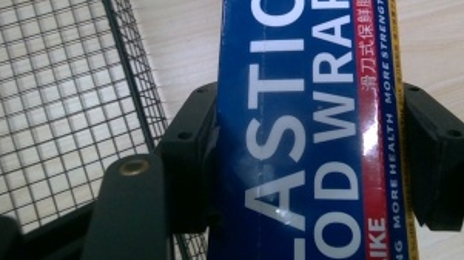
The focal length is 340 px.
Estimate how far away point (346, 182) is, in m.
0.079
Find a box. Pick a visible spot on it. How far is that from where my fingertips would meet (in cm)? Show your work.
Where the fingertips would meet: pixel (301, 106), depth ≈ 11.4 cm
Box: pixel (310, 188), depth ≈ 7.9 cm
Forward = object depth - fingertip depth = 7.9 - 11.4 = -3.5 cm
Right of the fingertips ≈ -0.1 cm
Down from the fingertips ≈ 1.7 cm
Distance = sqrt(forward^2 + right^2 + down^2) = sqrt((-3.5)^2 + (-0.1)^2 + 1.7^2) = 3.9 cm
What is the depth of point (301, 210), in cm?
7.8
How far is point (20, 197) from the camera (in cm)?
23.7
